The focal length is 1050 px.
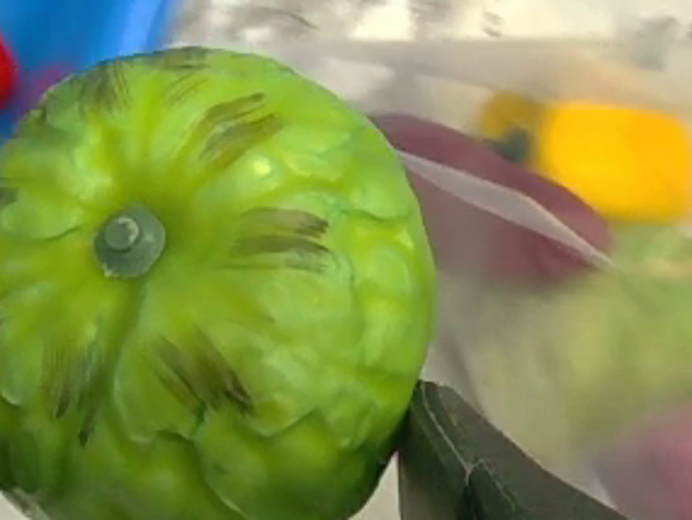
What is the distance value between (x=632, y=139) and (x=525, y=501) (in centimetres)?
34.0

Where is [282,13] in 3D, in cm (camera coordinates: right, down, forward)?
(-2.7, -9.9, 42.7)

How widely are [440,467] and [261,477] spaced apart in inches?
0.82

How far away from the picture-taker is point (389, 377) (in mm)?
130

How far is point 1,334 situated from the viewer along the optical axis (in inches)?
4.99

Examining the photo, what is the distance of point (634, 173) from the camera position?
411mm

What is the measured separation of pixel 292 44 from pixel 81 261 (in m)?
0.31

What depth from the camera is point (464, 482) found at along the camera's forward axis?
112 millimetres

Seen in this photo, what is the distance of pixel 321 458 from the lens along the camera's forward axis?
0.409ft

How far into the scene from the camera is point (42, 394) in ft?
0.41

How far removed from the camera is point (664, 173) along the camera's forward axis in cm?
42.0

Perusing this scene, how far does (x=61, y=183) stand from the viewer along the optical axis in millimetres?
130

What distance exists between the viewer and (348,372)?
0.12 metres

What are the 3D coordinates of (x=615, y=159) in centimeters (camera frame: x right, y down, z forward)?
(10.0, -3.8, 41.1)

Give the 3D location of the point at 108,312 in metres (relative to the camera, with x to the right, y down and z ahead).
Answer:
(-0.029, 0.006, 0.124)
